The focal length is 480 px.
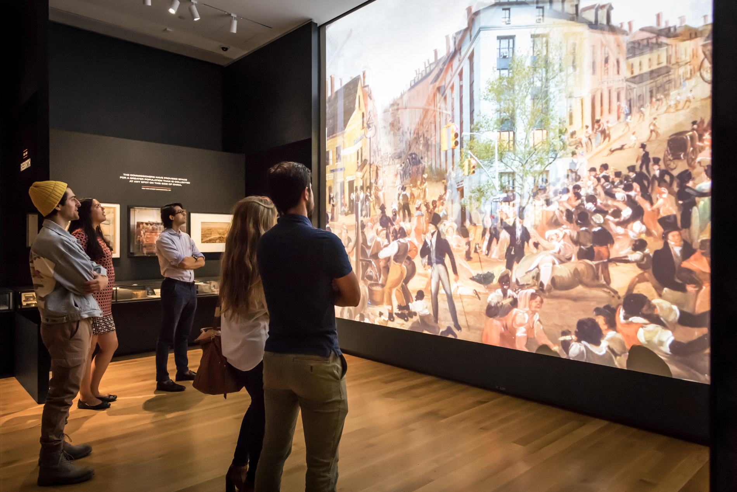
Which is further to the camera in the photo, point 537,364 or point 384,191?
point 384,191

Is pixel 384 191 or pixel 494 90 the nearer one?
pixel 494 90

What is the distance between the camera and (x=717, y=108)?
4.39 ft

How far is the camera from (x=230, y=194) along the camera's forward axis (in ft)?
24.5

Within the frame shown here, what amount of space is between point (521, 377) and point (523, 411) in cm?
40

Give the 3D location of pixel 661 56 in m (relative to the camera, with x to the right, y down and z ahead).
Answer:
(2.09, -1.35, 3.46)

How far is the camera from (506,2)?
437 cm

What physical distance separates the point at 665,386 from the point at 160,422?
3771 millimetres

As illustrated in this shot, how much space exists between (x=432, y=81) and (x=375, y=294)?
2.50m

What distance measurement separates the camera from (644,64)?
3545 millimetres

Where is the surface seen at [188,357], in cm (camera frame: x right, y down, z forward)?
(-223, 138, 598)

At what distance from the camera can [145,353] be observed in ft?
20.0

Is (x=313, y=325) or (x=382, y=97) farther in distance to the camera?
(x=382, y=97)

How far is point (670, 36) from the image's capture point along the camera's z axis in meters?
3.41

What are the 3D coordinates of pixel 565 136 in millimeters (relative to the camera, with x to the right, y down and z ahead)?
(1621, -901, 3982)

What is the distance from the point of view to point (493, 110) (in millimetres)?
4469

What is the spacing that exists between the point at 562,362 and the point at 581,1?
9.64 ft

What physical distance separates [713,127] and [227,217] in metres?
6.83

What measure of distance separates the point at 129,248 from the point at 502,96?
506 centimetres

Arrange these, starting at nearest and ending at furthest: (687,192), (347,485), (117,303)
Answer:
(347,485)
(687,192)
(117,303)

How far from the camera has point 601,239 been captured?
3770 mm

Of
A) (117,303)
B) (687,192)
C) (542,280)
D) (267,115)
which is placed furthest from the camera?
(267,115)

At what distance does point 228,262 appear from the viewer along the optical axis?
228 centimetres
